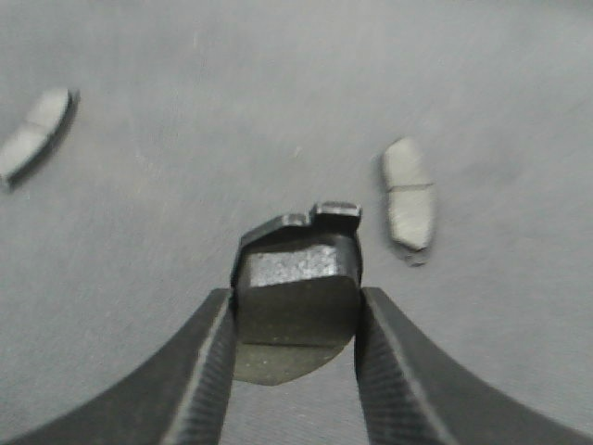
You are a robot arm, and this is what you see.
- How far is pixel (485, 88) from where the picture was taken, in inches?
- 17.1 in
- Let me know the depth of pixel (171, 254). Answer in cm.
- 37.3 cm
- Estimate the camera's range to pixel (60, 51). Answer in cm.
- 48.6 cm
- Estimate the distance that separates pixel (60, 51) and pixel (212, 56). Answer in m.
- 0.162 m
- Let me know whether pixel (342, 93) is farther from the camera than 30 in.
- No
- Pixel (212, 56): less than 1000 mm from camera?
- Yes
